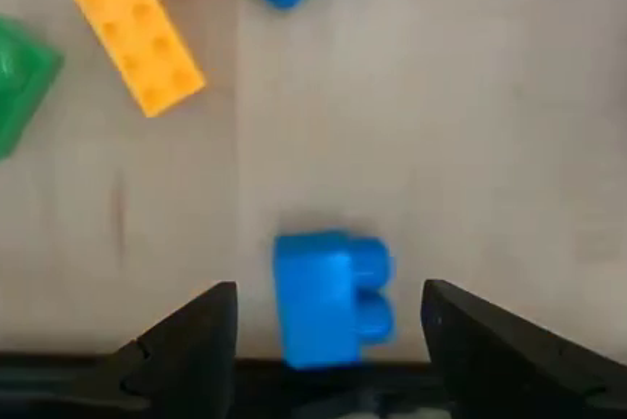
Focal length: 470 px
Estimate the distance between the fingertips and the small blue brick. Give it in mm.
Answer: 118
